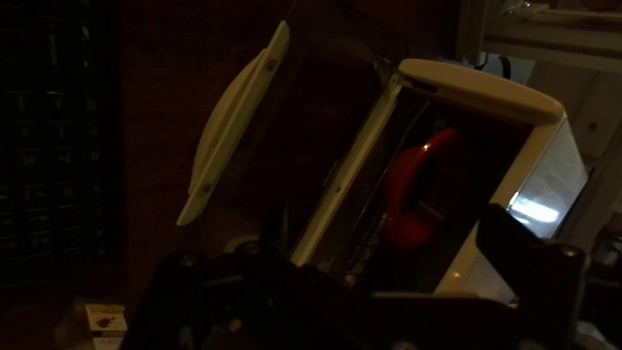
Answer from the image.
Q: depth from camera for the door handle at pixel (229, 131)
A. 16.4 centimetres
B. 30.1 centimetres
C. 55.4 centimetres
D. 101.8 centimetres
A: B.
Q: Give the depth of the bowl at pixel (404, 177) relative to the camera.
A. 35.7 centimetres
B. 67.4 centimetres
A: A.
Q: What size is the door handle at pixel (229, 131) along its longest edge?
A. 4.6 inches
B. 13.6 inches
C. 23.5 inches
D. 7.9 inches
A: D.
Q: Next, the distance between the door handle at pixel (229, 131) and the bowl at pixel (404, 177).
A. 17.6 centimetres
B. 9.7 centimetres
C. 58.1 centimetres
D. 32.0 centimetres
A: A.
